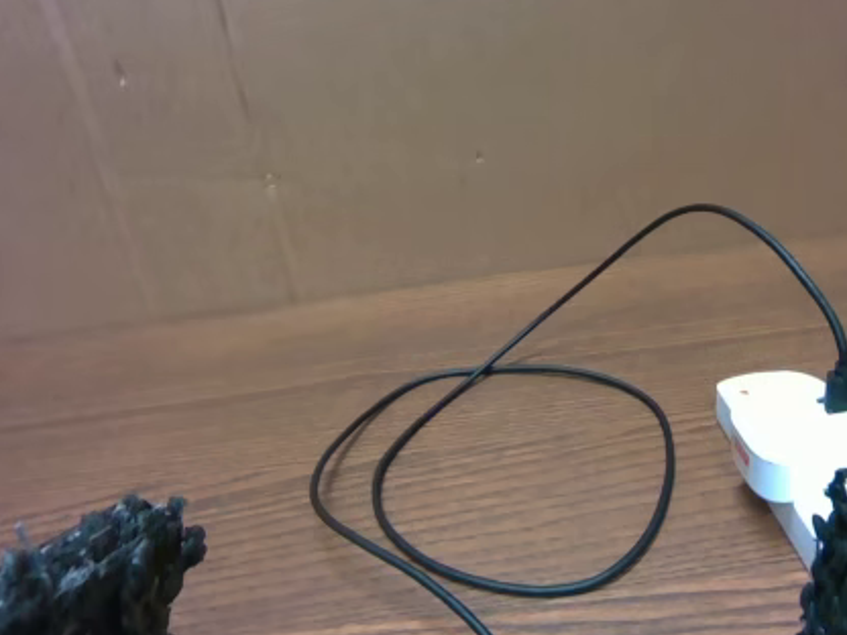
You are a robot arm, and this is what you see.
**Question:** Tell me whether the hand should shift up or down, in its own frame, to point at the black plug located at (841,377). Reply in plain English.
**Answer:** The gripper should go down.

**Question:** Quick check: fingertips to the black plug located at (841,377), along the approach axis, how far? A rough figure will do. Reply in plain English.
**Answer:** Approximately 18 cm.

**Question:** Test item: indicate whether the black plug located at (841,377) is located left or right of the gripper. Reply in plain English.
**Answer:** Confirmed: right.

